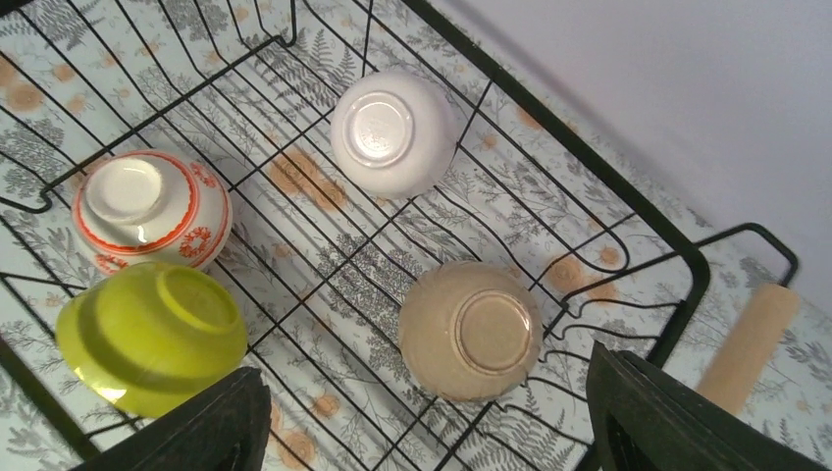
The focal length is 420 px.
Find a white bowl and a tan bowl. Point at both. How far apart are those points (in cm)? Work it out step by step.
White bowl: at (393, 134), depth ≈ 33.2 cm
Tan bowl: at (469, 318), depth ≈ 29.2 cm
Offset across the image ≈ 14.7 cm
Depth offset = 33.2 - 29.2 = 4.0 cm
Distance = √(offset across the image² + depth offset²) = √(14.7² + 4.0²) = 15.2 cm
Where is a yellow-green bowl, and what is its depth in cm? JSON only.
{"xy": [151, 329], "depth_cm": 23.6}
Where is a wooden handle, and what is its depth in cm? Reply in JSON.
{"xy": [738, 363], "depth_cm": 19.8}
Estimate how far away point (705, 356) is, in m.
0.410
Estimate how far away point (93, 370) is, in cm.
22.5
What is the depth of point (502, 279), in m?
0.315
